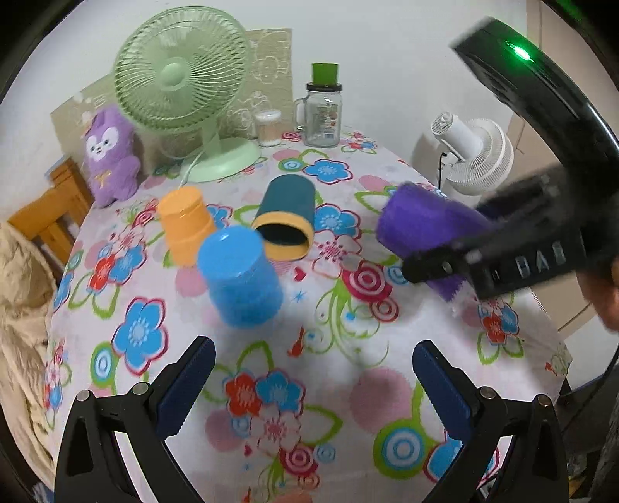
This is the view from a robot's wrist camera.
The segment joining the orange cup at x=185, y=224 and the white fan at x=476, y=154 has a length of 77 centimeters.
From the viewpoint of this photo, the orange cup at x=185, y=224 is 22 centimeters away.
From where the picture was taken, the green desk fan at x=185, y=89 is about 22 centimeters away.
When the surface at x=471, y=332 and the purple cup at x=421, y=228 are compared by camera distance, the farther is the surface at x=471, y=332.
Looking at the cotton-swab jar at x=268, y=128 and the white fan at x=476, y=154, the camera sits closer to the cotton-swab jar.
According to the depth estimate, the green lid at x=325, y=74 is 34 centimeters from the camera.
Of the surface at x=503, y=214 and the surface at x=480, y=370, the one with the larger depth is the surface at x=480, y=370.
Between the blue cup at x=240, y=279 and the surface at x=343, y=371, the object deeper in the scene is the surface at x=343, y=371.
